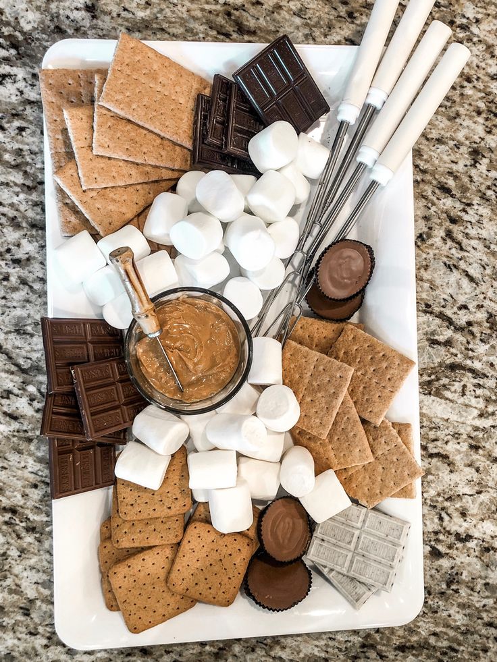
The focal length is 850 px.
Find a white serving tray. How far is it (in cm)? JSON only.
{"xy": [373, 313], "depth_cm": 70.1}
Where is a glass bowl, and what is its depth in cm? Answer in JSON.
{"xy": [208, 401], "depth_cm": 65.8}
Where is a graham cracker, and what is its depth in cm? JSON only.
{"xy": [109, 198], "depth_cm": 67.1}
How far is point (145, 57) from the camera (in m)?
0.662
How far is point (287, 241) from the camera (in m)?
0.675
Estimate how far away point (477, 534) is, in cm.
75.5
